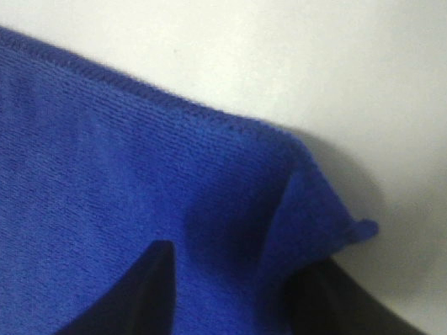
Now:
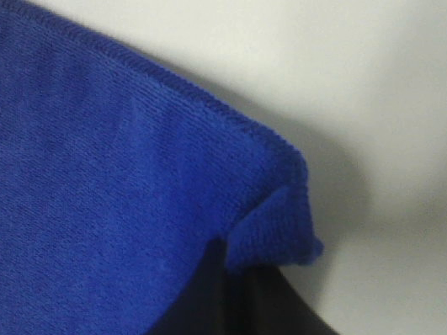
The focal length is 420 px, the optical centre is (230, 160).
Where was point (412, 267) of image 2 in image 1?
out of view
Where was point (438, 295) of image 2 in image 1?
out of view
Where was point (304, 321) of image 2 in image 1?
on the gripper
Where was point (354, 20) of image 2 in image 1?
out of view
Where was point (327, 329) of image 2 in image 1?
on the gripper
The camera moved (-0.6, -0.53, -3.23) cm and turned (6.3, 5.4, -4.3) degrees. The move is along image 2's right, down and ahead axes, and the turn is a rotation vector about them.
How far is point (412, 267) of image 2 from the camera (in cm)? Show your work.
Match in image 1: out of view, so can't triangulate
Depth by eye ≈ 14.1 cm
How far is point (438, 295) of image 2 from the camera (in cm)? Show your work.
Match in image 1: out of view, so can't triangulate
Depth by eye ≈ 14.0 cm
